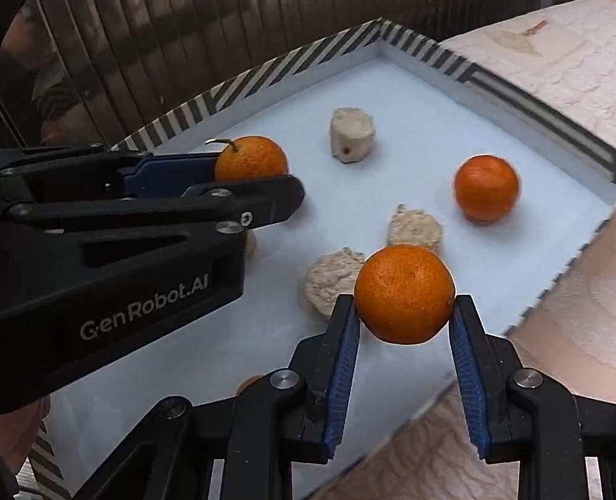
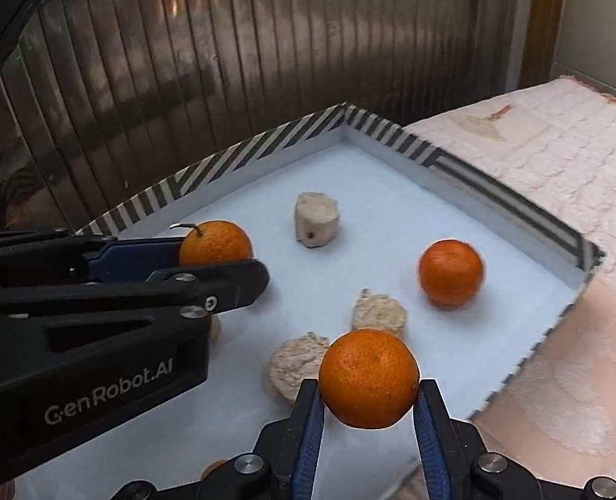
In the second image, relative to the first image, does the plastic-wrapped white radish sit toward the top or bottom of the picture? bottom
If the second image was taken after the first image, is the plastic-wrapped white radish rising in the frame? no
